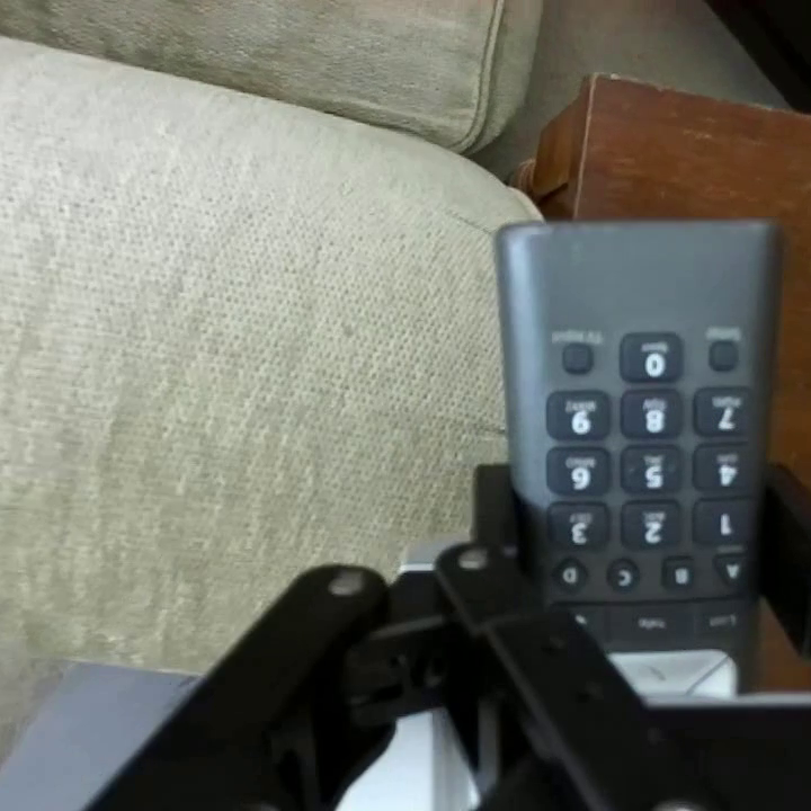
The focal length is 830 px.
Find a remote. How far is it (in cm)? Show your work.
Position in the image: (640, 300)
Edges: (638, 222), (638, 650)
Size in pixels = 650 - 222 = 428 px
Real size ≈ 7.9 cm
Distance from the camera = focal length · real size / size in pixels = 830 · 7.9 / 428 = 15.3 cm
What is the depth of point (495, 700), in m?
0.099
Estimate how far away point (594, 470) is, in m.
0.148
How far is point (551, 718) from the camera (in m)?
0.085
